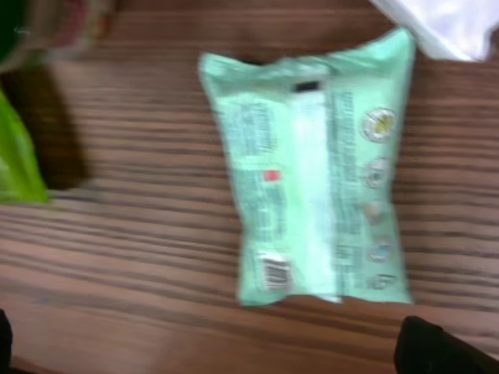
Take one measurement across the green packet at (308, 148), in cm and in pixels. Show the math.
Physical span ≈ 10.5 cm
Endpoints: (307, 57), (311, 294)
Apparent span = √((311 - 307)² + (294 - 57)²) = 237 px
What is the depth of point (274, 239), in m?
0.181
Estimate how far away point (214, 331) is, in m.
0.252
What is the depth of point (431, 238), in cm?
18.9
